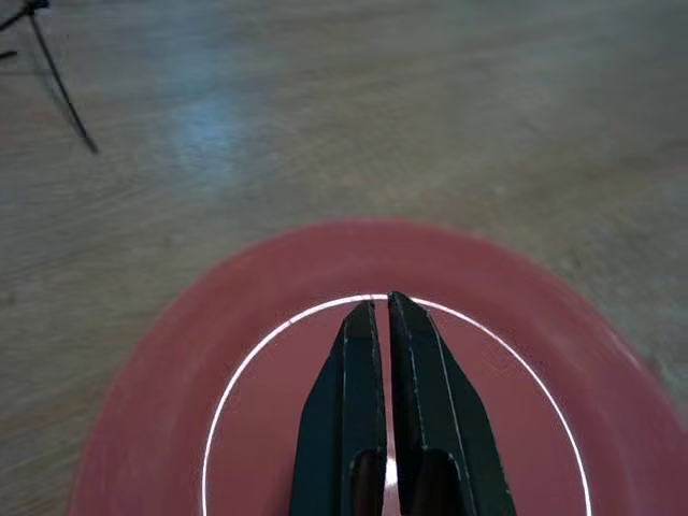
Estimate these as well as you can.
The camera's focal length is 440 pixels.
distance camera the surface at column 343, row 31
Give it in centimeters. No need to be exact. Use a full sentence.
As far as I can tell, the surface at column 343, row 31 is 38 cm from the camera.
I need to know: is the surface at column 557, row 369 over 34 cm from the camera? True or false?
false
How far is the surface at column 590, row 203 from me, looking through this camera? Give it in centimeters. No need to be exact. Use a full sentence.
The z-distance from the camera to the surface at column 590, row 203 is 26 cm.
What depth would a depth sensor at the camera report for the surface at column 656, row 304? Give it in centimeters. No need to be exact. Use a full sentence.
Relative to the camera, the surface at column 656, row 304 sits at a depth of 21 cm.
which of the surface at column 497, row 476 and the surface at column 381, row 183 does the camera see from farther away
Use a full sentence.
Of the surface at column 497, row 476 and the surface at column 381, row 183, the one sitting further away is the surface at column 381, row 183.
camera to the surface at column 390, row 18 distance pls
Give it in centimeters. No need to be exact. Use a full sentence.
As far as I can tell, the surface at column 390, row 18 is 40 cm from the camera.
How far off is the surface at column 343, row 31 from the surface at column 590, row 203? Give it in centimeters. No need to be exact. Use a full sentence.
The 3D distance between the surface at column 590, row 203 and the surface at column 343, row 31 comes to 25 cm.
